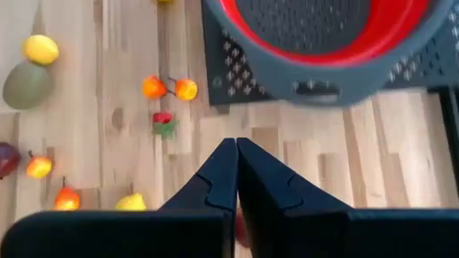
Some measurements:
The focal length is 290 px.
The small orange fruit @ [154, 89] is not as close as the yellow lemon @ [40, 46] to which side edge of the photo, left or right? left
If I tell a helper to swap the dark red pomegranate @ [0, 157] with the small orange fruit @ [154, 89], in which direction would they carry the dark red pomegranate across the image, left or right? right
Because of the kiwi, which side of the frame is the risky lane, left or right? left
